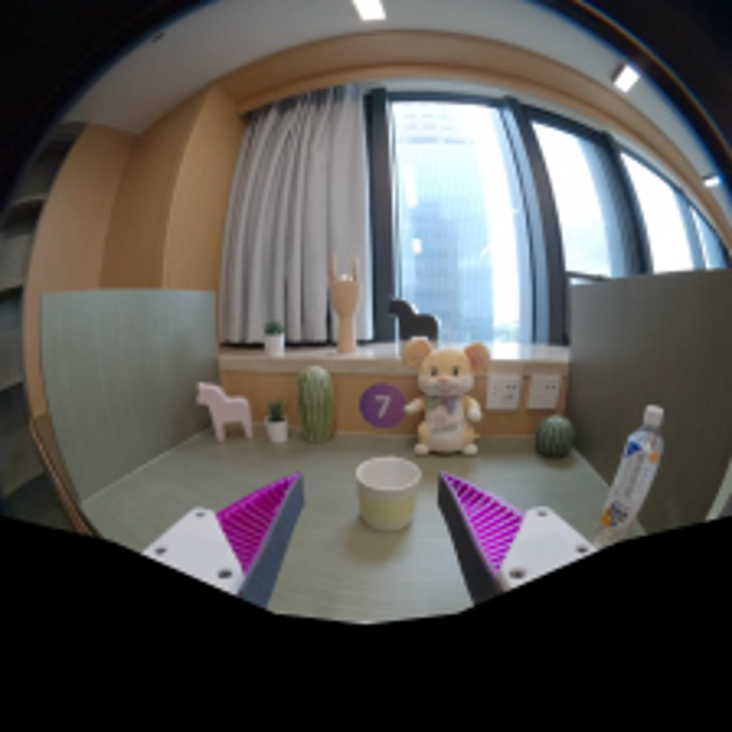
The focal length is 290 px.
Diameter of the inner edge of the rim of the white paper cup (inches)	3.5
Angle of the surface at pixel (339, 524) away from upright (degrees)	90
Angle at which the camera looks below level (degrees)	10
